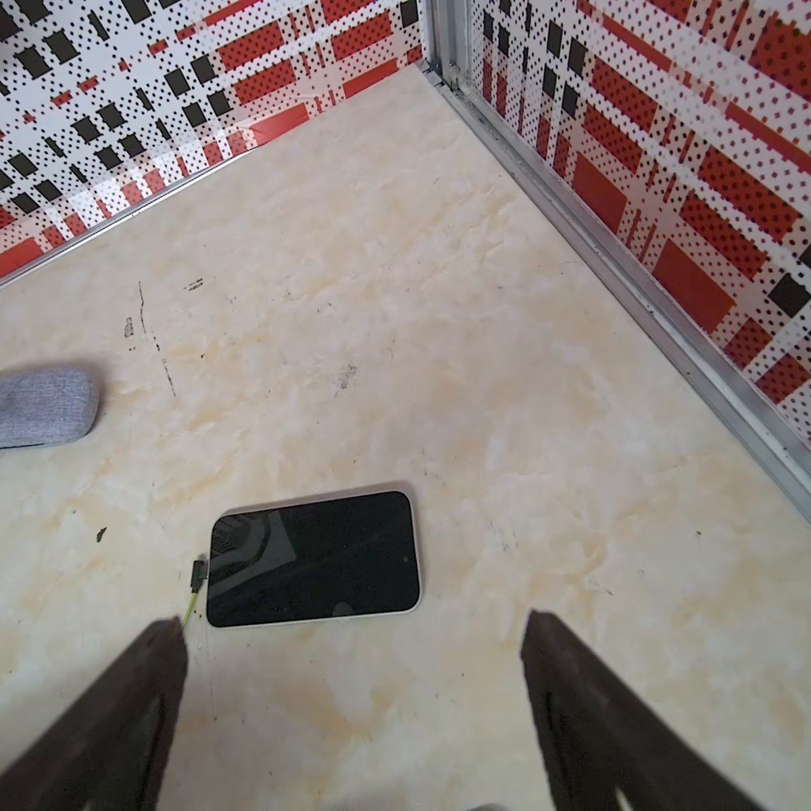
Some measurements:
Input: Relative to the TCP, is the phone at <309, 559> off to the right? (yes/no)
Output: no
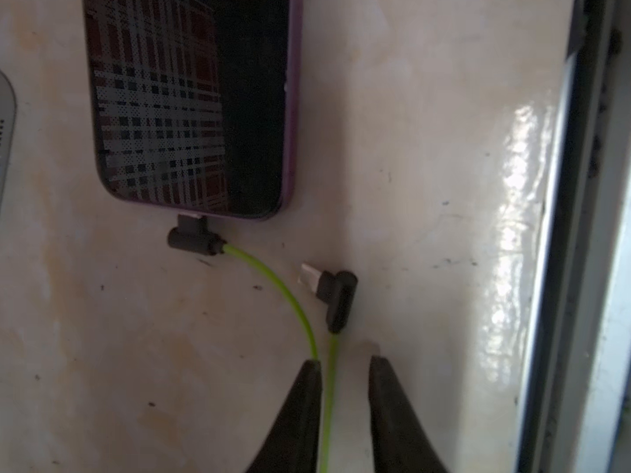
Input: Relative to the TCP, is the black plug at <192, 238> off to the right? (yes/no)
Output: no
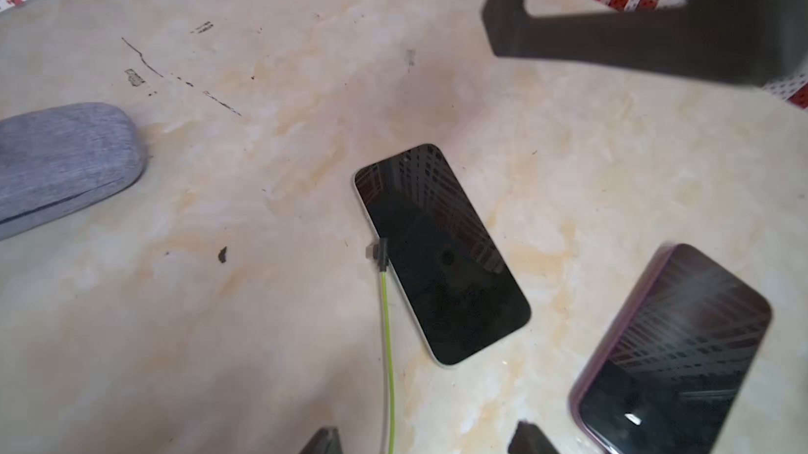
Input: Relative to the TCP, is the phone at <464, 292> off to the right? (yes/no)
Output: yes
